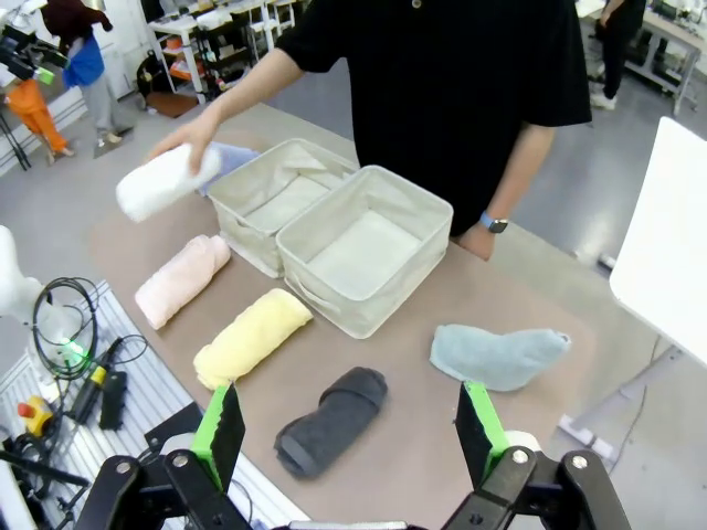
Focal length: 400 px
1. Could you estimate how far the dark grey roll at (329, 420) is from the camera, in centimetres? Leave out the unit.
56.9
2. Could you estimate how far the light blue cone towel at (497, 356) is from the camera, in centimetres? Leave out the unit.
57.7
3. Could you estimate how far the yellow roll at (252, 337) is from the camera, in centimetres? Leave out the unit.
66.5
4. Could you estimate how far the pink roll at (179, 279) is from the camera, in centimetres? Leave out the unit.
75.0
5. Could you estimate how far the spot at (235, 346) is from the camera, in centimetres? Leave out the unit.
65.5
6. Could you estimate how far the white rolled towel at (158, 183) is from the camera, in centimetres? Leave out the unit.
63.8
